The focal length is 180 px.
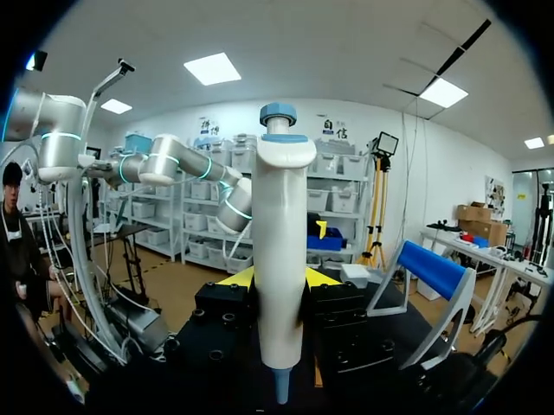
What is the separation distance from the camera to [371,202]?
1.870m

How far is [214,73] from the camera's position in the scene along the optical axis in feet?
5.991

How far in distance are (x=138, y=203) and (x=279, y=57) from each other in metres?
3.044

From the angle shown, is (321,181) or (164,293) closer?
(164,293)

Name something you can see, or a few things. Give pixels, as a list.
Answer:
- pipette [281, 251]

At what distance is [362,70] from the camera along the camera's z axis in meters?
1.572

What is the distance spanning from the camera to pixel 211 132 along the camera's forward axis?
2.720 m

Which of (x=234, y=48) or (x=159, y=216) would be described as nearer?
(x=234, y=48)

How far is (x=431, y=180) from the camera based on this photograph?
2.227 metres

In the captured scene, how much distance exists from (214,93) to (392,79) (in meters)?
2.605

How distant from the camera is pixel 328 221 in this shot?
2493 millimetres

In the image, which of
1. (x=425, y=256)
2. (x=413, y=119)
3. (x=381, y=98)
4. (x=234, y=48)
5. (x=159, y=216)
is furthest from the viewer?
(x=159, y=216)

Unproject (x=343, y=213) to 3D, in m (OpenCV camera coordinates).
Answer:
(0.678, 0.126, 1.906)

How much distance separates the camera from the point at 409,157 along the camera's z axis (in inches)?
89.60

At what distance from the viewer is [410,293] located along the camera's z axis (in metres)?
1.674

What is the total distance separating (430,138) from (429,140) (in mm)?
46

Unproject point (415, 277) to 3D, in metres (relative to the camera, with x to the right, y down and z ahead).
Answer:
(2.030, 1.132, 2.037)

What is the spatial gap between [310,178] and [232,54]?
185.7 centimetres
